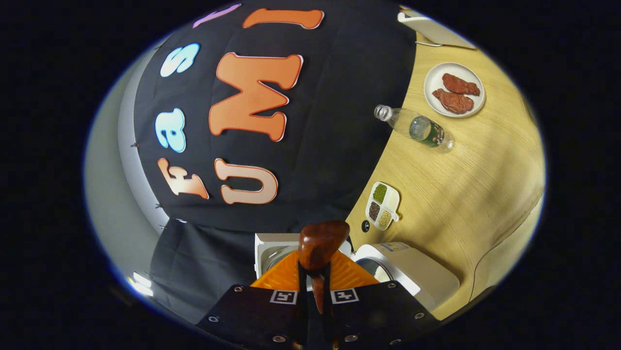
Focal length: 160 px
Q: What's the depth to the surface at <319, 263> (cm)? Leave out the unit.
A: 9.2
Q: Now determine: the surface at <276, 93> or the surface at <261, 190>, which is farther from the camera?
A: surface at <261, 190>
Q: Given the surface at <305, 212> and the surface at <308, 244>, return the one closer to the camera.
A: surface at <308, 244>
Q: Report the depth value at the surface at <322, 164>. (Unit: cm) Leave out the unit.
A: 66.4
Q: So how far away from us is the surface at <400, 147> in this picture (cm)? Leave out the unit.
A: 46.4
